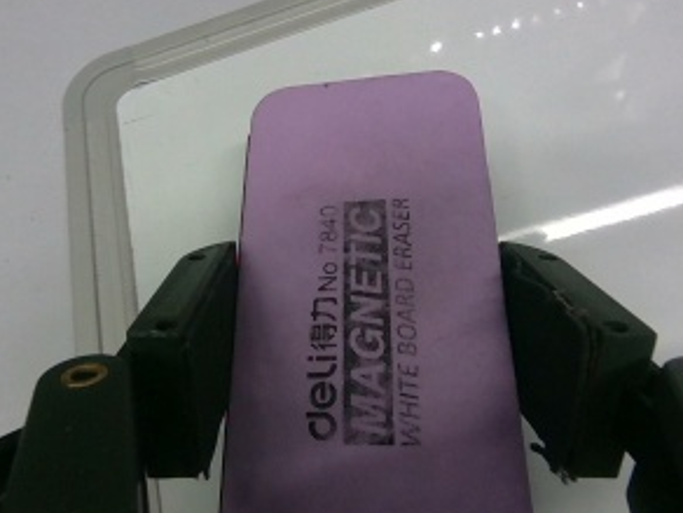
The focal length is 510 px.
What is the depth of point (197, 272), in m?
0.08
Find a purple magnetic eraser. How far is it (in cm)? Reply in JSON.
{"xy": [375, 450], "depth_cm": 7.5}
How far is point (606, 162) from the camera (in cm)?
12.5
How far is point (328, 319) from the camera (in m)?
0.08
